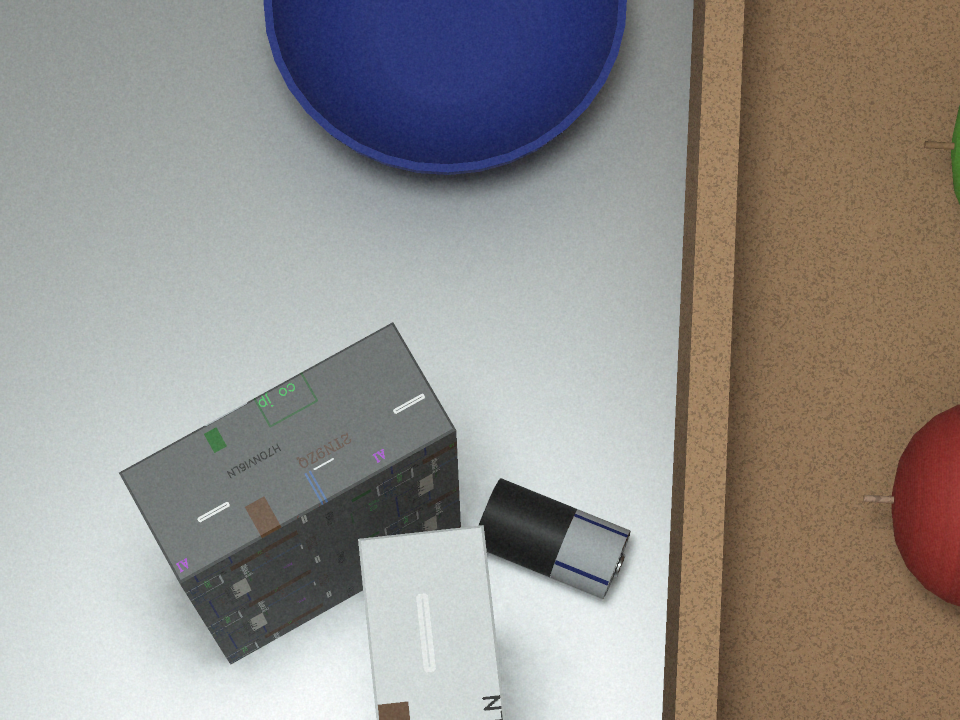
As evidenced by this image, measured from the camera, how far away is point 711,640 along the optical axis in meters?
0.900

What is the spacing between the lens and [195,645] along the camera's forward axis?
97.7cm

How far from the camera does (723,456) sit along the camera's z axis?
36.05 inches

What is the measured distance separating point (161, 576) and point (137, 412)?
6.1 cm

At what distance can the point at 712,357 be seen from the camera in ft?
3.032

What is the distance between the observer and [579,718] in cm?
97.0

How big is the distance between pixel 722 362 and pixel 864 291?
4.06 inches

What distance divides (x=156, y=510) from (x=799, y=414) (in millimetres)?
275

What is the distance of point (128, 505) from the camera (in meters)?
0.990

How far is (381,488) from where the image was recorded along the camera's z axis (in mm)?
843

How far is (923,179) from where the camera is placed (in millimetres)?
1015

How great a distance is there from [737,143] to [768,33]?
0.331ft

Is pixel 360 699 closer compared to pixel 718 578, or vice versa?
pixel 718 578

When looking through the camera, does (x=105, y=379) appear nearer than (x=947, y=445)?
No

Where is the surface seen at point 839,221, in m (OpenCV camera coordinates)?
(0.132, -0.051, 1.011)

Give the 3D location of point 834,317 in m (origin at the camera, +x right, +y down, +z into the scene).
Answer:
(0.129, -0.015, 1.002)

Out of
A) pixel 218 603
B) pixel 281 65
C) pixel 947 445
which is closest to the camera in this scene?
pixel 218 603

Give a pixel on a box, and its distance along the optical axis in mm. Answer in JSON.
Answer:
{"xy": [300, 490], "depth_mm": 820}
